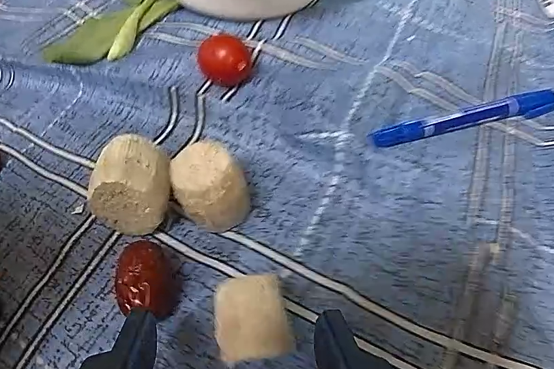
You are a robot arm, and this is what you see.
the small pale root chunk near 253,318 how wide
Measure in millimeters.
roughly 23 mm

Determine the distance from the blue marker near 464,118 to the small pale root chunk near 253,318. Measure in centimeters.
roughly 15 cm

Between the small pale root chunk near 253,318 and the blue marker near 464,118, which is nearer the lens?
the small pale root chunk

